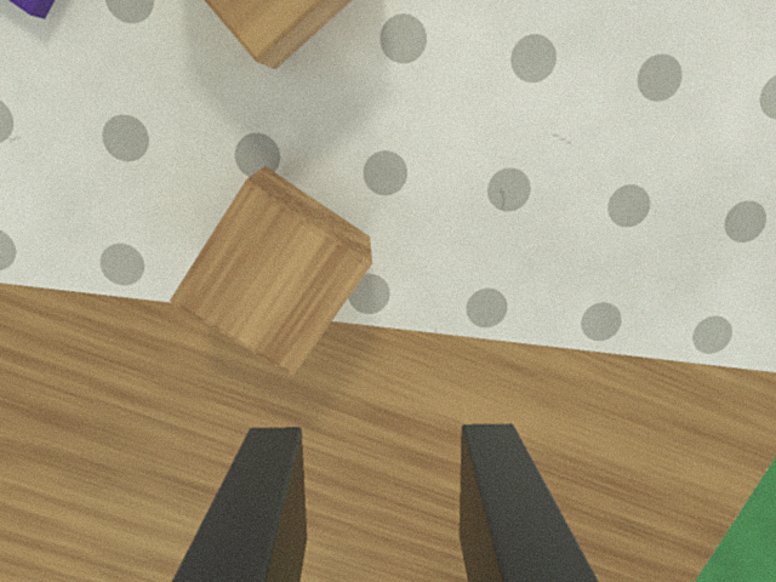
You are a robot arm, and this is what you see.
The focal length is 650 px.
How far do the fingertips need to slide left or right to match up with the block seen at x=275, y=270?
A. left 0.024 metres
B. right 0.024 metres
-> A
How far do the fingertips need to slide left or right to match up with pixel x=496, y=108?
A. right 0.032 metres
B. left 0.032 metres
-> A
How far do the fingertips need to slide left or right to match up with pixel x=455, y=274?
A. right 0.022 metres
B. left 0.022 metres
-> A
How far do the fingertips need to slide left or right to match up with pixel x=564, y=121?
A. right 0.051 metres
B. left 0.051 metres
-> A
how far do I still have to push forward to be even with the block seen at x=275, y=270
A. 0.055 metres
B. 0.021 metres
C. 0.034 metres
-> A
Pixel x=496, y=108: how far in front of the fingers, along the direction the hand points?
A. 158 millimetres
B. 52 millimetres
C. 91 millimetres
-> C
